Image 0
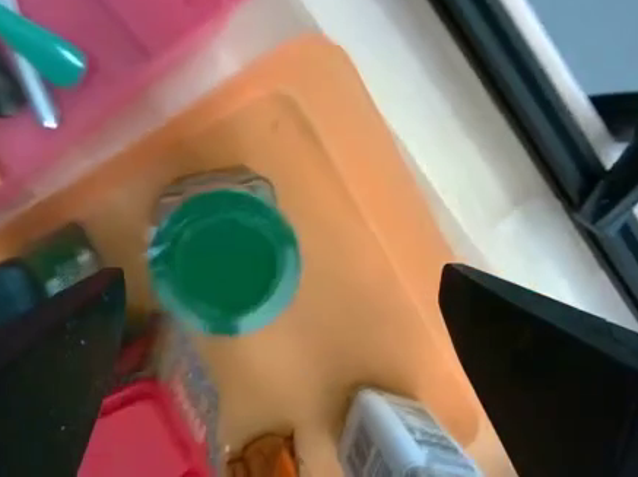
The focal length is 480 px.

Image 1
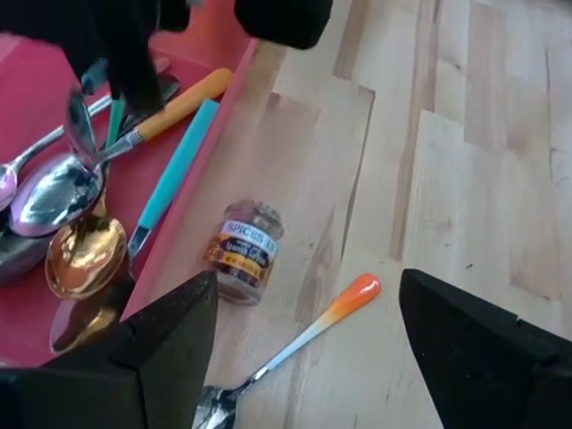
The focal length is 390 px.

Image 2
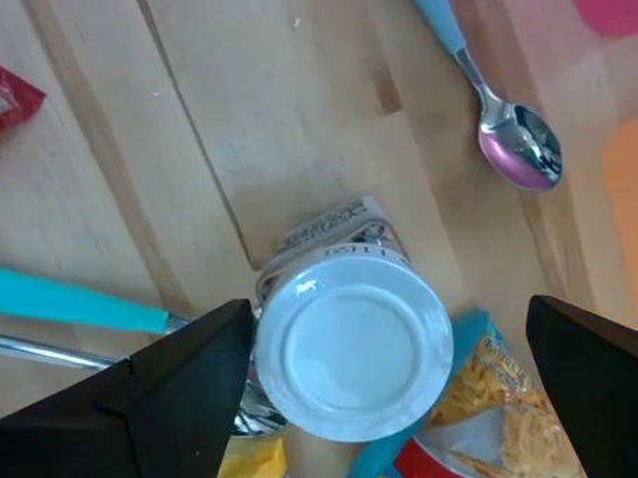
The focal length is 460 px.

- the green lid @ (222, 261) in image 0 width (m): 0.044
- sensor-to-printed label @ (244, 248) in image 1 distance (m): 0.216
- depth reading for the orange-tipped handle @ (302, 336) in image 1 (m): 0.240
